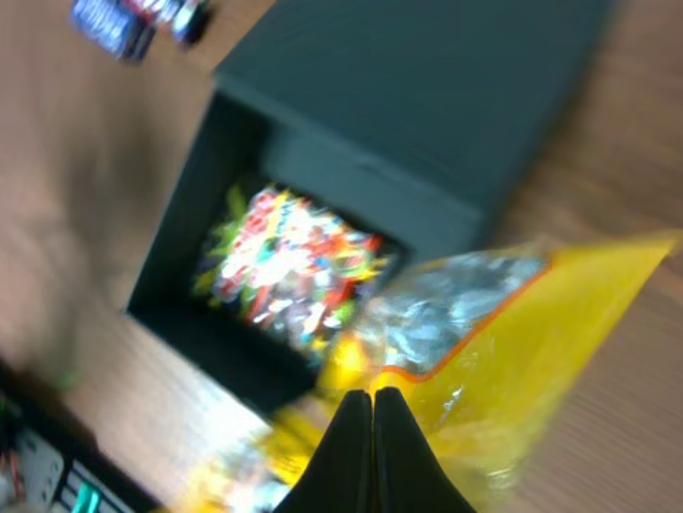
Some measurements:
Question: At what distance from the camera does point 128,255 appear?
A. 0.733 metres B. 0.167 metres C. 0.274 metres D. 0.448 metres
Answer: D. 0.448 metres

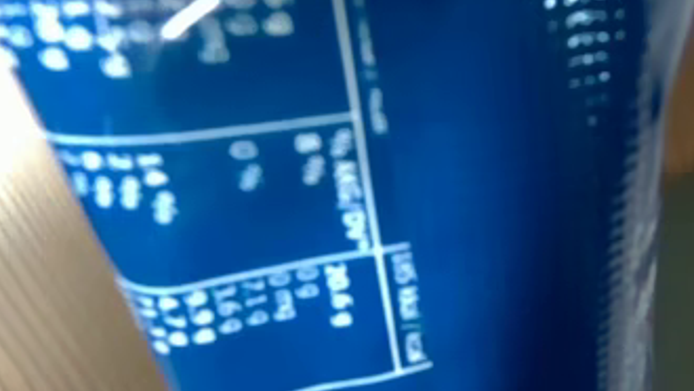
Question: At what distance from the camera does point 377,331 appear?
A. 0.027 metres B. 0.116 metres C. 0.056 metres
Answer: C. 0.056 metres

